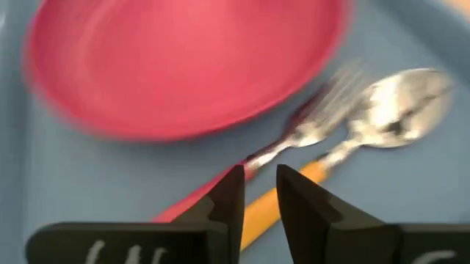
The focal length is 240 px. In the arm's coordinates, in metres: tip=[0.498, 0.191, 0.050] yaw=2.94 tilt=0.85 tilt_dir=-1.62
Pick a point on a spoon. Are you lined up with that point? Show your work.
Spoon: at (402, 106)
Where the gripper would land if lowered vertically: (264, 193)
Error right in the picture ≈ 0.096 m
Error up in the picture ≈ 0.057 m
Picture right, in the arm's axes = (cos(yaw), sin(yaw)) = (cos(2.94), sin(2.94)) = (-0.980, 0.200)
Picture up, in the arm's axes = (-sin(yaw), cos(yaw)) = (-0.200, -0.980)
Move = error right · picture right + error up · picture up = 0.096 · (-0.980, 0.200) + 0.057 · (-0.200, -0.980) = (-0.105, -0.037) m
New position = tip + move = (0.498, 0.191) + (-0.105, -0.037) = (0.393, 0.154) m
Distance to move = √((-0.105)² + (-0.037)²) = 0.111 m
Lined up (within 0.02 m)? 0.111 ≥ 0.02, so no
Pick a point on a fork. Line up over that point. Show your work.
Fork: at (322, 112)
Where the gripper would land if lowered vertically: (264, 193)
Error right in the picture ≈ 0.043 m
Error up in the picture ≈ 0.056 m
Picture right, in the arm's axes = (cos(yaw), sin(yaw)) = (cos(2.94), sin(2.94)) = (-0.980, 0.200)
Picture up, in the arm's axes = (-sin(yaw), cos(yaw)) = (-0.200, -0.980)
Move = error right · picture right + error up · picture up = 0.043 · (-0.980, 0.200) + 0.056 · (-0.200, -0.980) = (-0.053, -0.046) m
New position = tip + move = (0.498, 0.191) + (-0.053, -0.046) = (0.445, 0.145) m
Distance to move = √((-0.053)² + (-0.046)²) = 0.070 m
Lined up already (within 0.02 m)? 0.070 ≥ 0.02, so no
